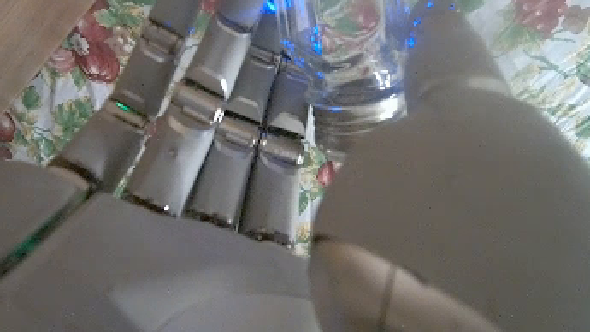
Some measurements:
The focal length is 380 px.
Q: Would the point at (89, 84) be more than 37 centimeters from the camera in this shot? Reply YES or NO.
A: YES
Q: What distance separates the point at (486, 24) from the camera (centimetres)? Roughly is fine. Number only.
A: 52
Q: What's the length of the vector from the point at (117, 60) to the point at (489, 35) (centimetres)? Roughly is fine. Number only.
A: 53
